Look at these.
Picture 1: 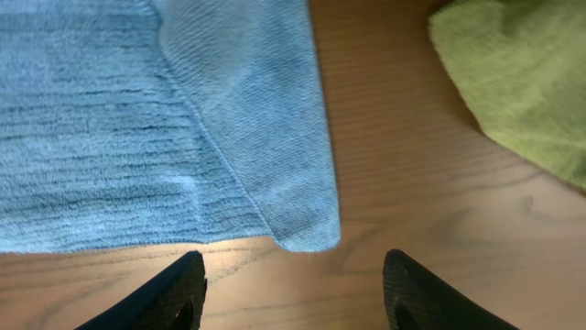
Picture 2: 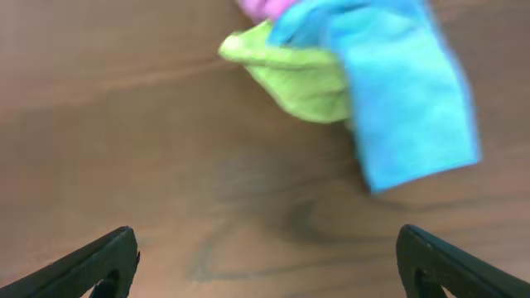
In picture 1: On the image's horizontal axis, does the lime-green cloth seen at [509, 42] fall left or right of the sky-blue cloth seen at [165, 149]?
Right.
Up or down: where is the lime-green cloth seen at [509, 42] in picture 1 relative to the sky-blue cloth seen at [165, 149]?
Up.
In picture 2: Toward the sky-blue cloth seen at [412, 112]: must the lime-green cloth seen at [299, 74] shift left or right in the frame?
Right.
